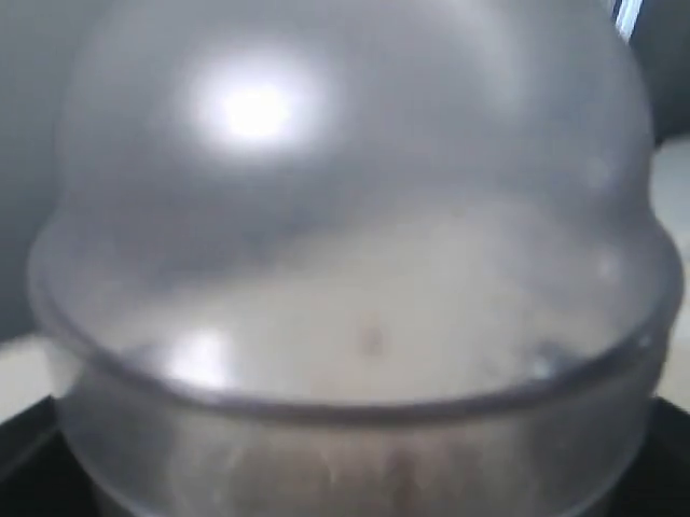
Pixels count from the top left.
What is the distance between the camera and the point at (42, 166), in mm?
717
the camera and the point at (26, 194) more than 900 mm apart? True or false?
false
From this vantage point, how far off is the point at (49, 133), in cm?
70.2
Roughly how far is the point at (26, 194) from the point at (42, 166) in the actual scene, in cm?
5.0
